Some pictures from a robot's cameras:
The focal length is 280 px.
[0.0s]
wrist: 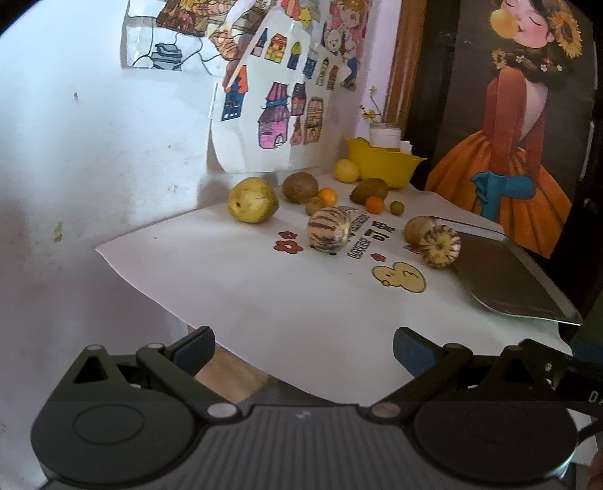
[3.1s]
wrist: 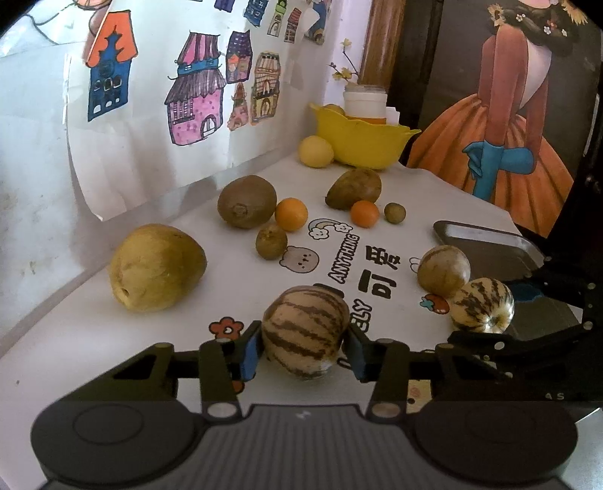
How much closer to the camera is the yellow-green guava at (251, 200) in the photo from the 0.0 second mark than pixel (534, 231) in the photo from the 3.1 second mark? 42.9 centimeters
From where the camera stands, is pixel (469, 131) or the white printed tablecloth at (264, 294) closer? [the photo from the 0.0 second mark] the white printed tablecloth at (264, 294)
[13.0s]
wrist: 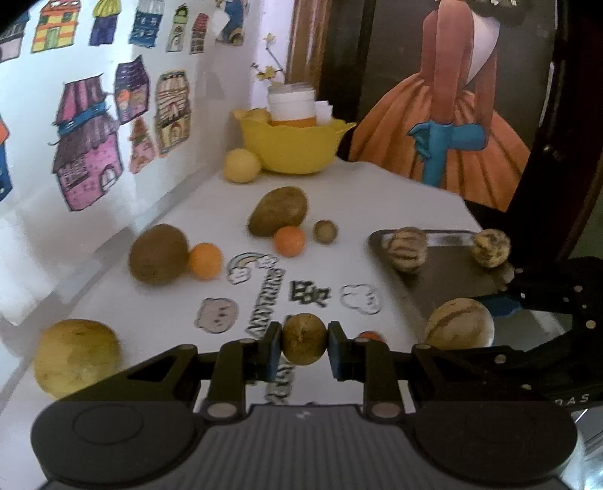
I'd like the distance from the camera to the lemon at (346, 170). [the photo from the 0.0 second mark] 62.3 centimeters
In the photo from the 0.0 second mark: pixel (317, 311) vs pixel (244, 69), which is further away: pixel (244, 69)
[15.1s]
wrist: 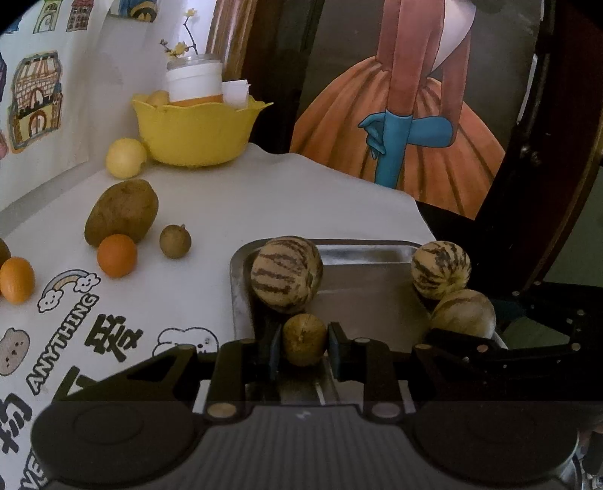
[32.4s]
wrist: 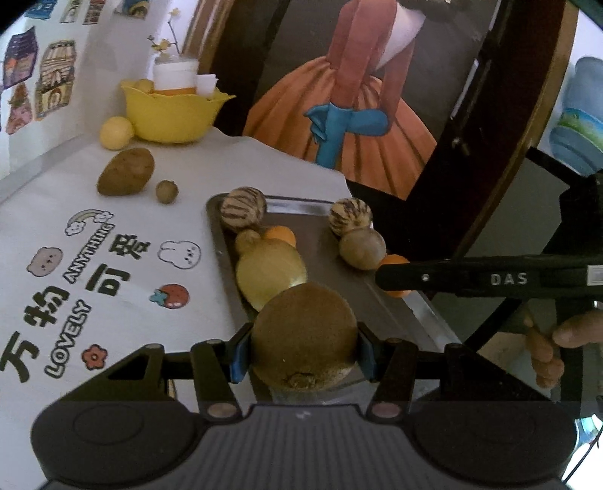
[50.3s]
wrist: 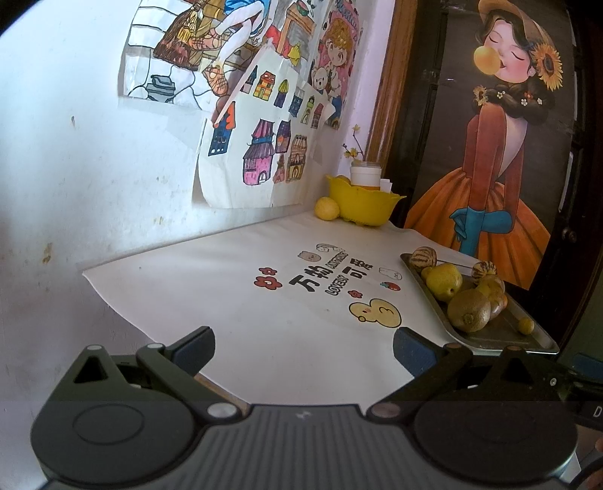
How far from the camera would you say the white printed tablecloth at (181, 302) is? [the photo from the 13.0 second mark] 22.6 centimeters
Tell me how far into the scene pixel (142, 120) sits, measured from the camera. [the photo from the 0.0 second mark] 22.3 centimeters
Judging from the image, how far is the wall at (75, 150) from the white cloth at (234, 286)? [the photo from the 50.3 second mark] 21.5 centimeters
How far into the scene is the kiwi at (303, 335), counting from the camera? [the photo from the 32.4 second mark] 11.6 centimeters
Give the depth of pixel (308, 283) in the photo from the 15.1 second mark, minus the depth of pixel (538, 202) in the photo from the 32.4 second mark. -34.9 centimeters
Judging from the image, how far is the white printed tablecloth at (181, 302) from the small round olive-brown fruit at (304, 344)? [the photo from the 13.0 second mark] 14.0 centimeters
